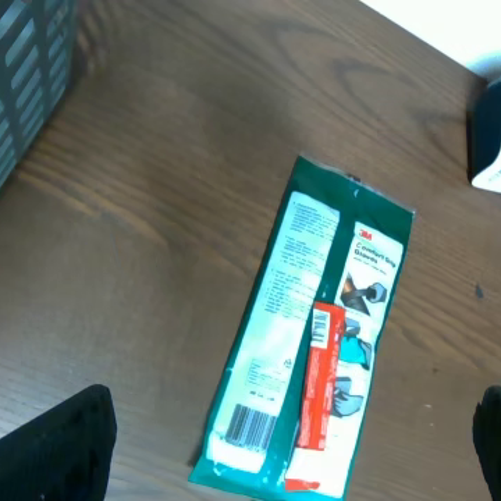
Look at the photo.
### If the red packet at <330, 324> were pushed a little toward the left edge of the frame, would it get farther from the centre?
no

### Would taping a card over the left half of the image leave the green pack mostly uncovered?
yes

